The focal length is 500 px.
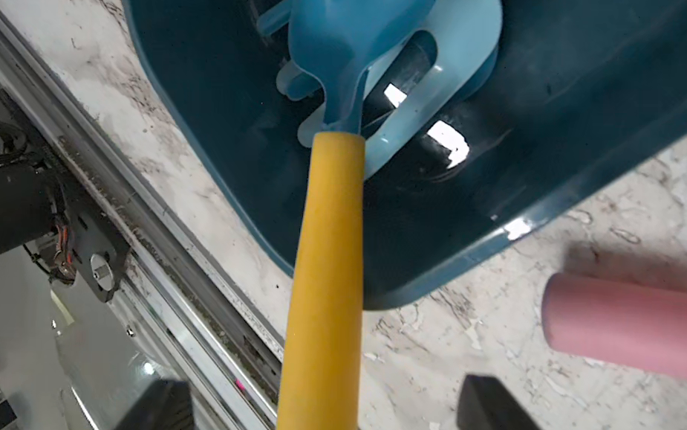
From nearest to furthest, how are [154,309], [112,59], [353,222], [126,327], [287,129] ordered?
1. [353,222]
2. [287,129]
3. [112,59]
4. [154,309]
5. [126,327]

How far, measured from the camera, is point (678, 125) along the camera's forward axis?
0.335ft

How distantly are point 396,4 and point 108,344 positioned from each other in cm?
41.2

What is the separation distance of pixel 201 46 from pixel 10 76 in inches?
12.50

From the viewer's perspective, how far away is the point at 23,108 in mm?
408

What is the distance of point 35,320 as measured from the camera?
0.55 m

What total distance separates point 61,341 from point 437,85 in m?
0.51

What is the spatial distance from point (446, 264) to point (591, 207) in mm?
71

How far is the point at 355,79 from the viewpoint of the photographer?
0.17m

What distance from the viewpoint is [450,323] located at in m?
0.24

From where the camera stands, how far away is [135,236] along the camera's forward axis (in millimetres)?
374

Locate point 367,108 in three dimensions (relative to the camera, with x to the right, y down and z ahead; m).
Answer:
(0.009, -0.042, 0.201)

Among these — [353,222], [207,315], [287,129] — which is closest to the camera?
[353,222]

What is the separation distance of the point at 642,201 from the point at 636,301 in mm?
30

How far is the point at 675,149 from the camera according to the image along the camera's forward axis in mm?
163

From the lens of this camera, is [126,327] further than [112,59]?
Yes

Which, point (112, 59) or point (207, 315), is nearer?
point (112, 59)

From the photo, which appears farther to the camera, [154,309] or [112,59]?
[154,309]

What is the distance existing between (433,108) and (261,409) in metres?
0.24

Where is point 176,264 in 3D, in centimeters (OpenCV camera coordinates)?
(-12.1, 3.1, 36.1)

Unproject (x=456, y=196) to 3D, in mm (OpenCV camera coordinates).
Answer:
(43, -8, 199)

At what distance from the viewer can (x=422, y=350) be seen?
0.25 meters

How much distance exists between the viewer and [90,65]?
33.4 cm
